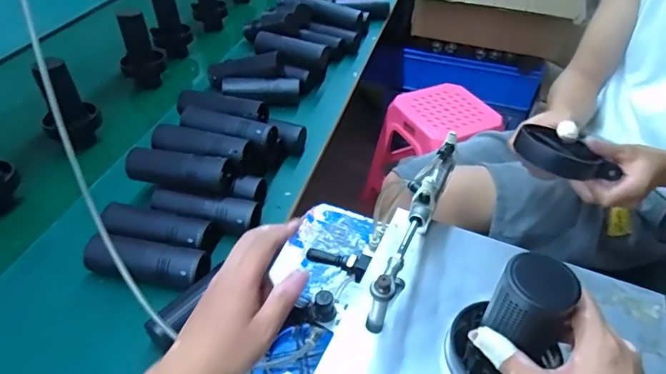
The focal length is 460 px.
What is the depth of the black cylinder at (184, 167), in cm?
70.7
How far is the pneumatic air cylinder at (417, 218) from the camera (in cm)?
49.3
